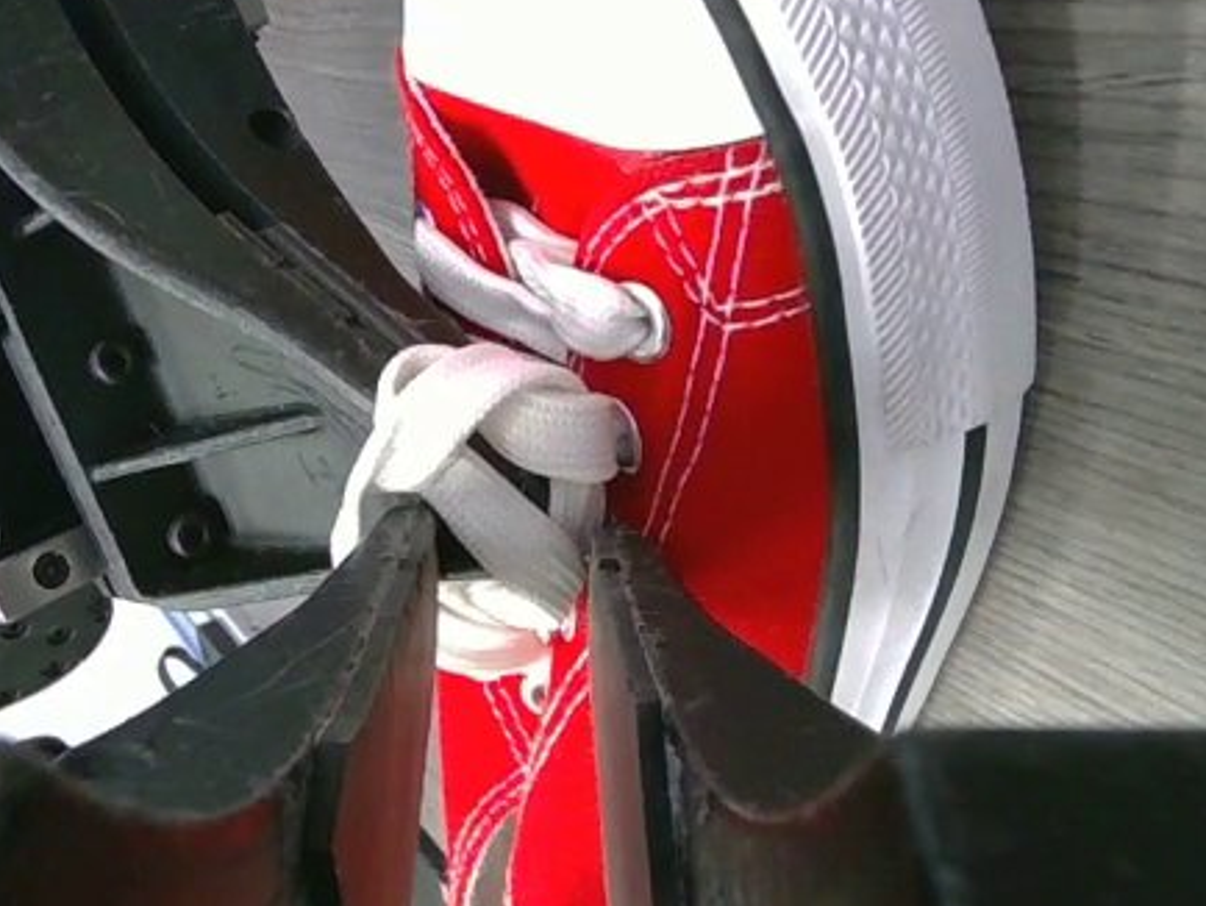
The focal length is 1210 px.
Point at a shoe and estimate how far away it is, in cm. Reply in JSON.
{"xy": [721, 234], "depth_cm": 12.7}
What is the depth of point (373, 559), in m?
0.124
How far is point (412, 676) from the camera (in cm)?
11.7
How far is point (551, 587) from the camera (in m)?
0.145
